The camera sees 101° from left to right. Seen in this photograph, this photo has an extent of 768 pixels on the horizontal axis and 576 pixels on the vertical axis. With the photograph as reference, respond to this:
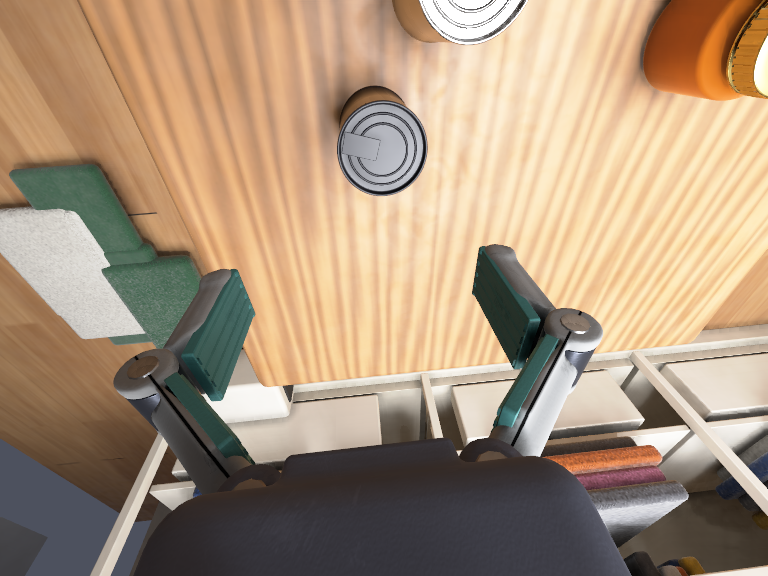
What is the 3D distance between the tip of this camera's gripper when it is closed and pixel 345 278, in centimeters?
24.3

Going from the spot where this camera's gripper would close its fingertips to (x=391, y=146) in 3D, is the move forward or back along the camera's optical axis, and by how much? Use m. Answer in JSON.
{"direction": "forward", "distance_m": 0.083}

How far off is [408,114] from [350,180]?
0.057m

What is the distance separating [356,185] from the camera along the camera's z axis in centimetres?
22.9

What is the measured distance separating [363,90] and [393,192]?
90 mm

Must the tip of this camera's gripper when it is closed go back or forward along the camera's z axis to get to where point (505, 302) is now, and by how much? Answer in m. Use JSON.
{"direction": "back", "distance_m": 0.026}

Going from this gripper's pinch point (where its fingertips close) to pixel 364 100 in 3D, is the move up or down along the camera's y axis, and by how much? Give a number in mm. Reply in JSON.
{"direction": "up", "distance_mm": 123}

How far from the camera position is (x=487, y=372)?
157.4cm

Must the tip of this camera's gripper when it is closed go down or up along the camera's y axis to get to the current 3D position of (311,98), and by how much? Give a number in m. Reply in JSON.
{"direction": "up", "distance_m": 0.152}

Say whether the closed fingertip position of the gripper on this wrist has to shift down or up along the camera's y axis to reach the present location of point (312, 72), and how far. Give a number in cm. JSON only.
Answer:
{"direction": "up", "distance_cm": 16.6}

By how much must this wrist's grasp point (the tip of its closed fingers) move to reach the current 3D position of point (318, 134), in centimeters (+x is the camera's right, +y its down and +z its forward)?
(-4.8, -13.0, 14.3)

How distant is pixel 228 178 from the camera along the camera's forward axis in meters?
0.295

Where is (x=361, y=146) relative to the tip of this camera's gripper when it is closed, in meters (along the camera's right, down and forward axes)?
(-0.006, -0.091, 0.079)

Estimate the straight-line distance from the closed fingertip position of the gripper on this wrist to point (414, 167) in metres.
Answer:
0.128

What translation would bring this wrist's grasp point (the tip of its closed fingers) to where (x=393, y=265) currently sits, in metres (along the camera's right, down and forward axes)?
(0.020, -0.023, 0.235)

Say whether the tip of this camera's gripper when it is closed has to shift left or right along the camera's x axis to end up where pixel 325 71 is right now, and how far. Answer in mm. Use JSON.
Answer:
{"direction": "left", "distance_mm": 37}

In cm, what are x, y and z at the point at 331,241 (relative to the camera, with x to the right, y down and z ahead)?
(-5.6, -5.0, 34.5)

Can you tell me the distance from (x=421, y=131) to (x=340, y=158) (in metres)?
0.057

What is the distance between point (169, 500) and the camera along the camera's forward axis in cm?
127.7

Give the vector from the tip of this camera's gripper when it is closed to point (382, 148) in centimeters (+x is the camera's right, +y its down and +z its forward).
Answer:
(0.8, -9.2, 8.3)
